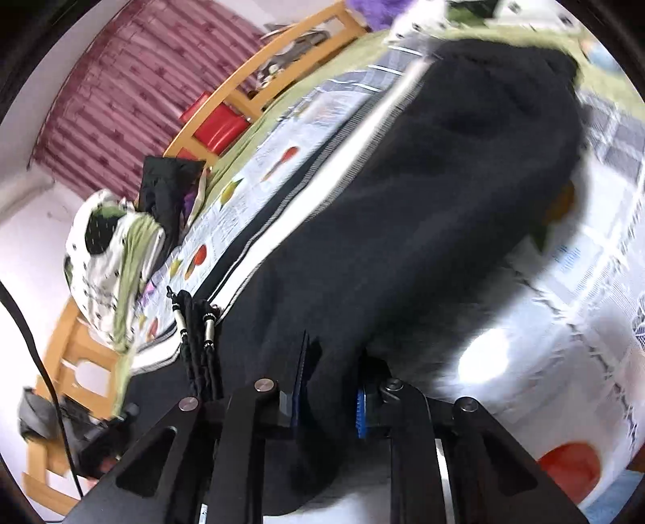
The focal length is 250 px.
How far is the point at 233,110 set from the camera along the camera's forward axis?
171.8cm

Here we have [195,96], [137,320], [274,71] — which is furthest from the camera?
[195,96]

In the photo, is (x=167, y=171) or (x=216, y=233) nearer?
(x=216, y=233)

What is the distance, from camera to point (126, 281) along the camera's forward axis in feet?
2.092

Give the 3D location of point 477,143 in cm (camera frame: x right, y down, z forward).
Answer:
(9.4, -8.2, 11.9)

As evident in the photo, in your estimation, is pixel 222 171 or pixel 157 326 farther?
pixel 222 171

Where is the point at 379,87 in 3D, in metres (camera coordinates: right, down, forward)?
(0.079, -0.281, 0.289)

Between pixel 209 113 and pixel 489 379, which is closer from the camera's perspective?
pixel 489 379

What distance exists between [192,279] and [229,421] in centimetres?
42.7

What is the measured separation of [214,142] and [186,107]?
616 mm

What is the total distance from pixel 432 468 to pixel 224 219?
0.469 metres

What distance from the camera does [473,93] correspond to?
4.57 inches

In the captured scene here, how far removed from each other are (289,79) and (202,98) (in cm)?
135.5

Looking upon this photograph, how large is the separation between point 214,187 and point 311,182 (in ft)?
2.287

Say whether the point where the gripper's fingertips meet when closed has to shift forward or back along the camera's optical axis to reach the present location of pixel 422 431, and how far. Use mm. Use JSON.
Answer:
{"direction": "back", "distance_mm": 73}

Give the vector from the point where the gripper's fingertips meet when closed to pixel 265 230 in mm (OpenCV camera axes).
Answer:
(-64, -81, 117)

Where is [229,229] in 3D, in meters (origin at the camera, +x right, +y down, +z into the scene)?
(-0.167, -0.077, 0.398)

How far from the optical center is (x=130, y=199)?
6.072 feet

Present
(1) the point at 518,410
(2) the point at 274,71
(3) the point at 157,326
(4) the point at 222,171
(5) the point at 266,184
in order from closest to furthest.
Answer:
(1) the point at 518,410, (5) the point at 266,184, (3) the point at 157,326, (4) the point at 222,171, (2) the point at 274,71

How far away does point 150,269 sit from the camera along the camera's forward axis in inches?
25.76

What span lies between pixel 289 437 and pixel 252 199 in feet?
1.266

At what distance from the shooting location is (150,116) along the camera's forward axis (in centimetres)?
149.6

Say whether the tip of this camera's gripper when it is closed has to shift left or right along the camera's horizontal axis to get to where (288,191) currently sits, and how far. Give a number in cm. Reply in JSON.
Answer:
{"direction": "left", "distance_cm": 4.1}

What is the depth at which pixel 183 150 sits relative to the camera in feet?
2.786

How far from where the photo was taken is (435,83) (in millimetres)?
139

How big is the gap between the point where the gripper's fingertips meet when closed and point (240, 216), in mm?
326

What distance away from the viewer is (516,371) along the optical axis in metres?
0.077
